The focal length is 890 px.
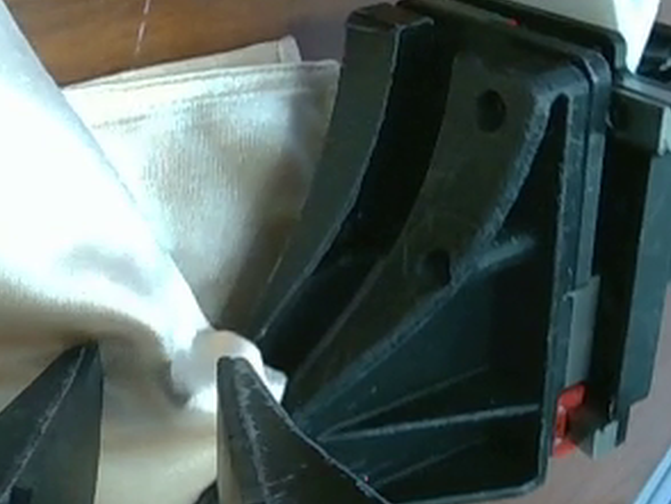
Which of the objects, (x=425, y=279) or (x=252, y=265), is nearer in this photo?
(x=425, y=279)

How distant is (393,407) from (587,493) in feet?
1.144

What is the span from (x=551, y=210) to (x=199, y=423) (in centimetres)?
7.8

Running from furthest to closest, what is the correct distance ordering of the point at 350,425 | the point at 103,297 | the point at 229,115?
the point at 229,115
the point at 350,425
the point at 103,297

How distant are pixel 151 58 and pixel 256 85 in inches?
1.23

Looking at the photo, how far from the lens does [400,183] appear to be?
202 millimetres

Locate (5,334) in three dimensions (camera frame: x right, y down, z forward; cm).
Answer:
(-5.4, 1.4, 14.1)

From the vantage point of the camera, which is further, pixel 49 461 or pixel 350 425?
pixel 350 425

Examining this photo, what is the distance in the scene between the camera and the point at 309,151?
9.05 inches

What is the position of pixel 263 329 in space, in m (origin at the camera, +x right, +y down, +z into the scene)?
(-0.016, 0.017, 0.197)

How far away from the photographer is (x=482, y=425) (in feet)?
0.664

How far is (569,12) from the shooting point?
18.3 cm

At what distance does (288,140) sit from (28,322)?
10.2 cm

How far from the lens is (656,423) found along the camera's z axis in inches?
24.18

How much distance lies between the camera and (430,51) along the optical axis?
19.3cm

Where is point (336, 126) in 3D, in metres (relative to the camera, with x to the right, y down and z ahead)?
(0.000, -0.028, 0.202)

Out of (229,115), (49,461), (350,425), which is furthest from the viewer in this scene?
(229,115)

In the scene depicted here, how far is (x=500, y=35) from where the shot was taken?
0.593ft

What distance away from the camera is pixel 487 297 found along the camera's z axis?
0.625 ft

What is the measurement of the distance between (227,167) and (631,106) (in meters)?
0.090

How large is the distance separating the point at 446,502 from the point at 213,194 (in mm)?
88

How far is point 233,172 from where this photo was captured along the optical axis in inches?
8.46

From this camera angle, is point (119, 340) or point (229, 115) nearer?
point (119, 340)
